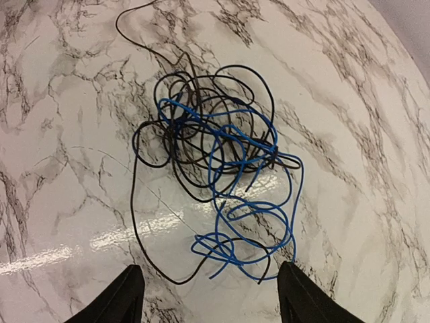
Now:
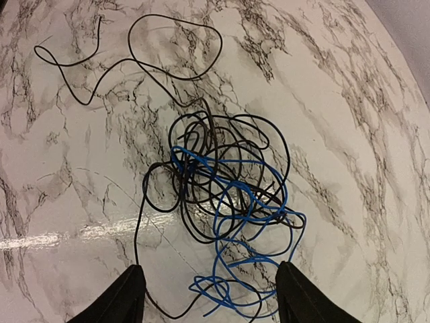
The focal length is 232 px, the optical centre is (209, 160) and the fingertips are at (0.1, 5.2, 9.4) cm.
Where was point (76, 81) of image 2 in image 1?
[65, 70]
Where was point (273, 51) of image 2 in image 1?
[250, 20]
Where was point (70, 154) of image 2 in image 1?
[65, 135]
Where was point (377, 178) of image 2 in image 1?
[372, 127]
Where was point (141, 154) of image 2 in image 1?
[132, 125]
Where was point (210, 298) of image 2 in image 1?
[215, 259]
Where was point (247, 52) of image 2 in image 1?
[224, 23]
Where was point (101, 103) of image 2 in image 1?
[90, 85]
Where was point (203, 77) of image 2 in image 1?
[184, 49]
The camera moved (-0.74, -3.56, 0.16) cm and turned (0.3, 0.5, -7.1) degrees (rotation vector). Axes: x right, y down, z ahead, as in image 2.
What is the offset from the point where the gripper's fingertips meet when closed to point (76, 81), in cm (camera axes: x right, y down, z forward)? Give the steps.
Same point in image 1: (65, 70)
Lens distortion: too large to triangulate
Estimated depth ≈ 21.5 cm
Right of the camera ≈ -14.6 cm
Down from the camera ≈ -8.6 cm
Offset = (right, down, depth) - fingertips = (-14.6, -8.6, 21.5) - (0.1, 5.2, 9.4) = (-14.7, -13.8, 12.1) cm
Between the fingers? no
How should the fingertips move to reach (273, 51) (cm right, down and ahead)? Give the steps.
Same point in image 1: (250, 20)
Lens distortion: too large to triangulate
Estimated depth ≈ 25.1 cm
Right of the camera ≈ 7.7 cm
Down from the camera ≈ -13.0 cm
Offset = (right, down, depth) - fingertips = (7.7, -13.0, 25.1) - (0.1, 5.2, 9.4) = (7.6, -18.2, 15.7) cm
Between the fingers? no
